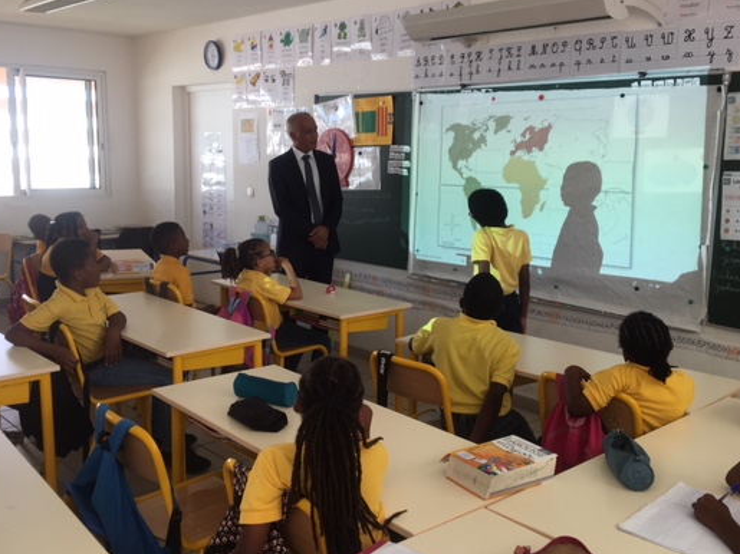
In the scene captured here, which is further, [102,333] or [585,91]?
[585,91]

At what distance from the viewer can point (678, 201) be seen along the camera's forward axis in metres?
3.75

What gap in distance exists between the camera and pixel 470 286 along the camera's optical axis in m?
2.79

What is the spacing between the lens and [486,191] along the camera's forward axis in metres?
4.06

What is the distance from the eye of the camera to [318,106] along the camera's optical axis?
581cm

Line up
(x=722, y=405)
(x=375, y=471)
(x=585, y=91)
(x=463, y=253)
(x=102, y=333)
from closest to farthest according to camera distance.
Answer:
1. (x=375, y=471)
2. (x=722, y=405)
3. (x=102, y=333)
4. (x=585, y=91)
5. (x=463, y=253)

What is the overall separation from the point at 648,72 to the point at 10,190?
6.27 m

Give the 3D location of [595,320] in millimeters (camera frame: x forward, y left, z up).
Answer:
(4171, -1302, -253)

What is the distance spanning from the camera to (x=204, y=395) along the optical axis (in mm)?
2492

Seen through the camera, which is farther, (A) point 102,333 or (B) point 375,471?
(A) point 102,333

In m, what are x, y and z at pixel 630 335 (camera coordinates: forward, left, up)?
(2.31, -0.83, -0.19)

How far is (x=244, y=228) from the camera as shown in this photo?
268 inches

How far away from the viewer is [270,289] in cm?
399

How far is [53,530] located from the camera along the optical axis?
1588mm

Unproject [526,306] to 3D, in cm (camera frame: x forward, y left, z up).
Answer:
(407, -88, -17)

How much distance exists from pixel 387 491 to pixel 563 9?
9.64 ft

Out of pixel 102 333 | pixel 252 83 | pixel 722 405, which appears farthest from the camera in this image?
pixel 252 83

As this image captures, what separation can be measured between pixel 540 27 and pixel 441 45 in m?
0.80

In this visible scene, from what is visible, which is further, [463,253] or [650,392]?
[463,253]

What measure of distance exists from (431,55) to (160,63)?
3.75m

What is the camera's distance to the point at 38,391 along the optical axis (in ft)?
9.51

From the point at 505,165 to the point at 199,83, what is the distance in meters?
3.83

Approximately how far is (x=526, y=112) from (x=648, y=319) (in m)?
2.37
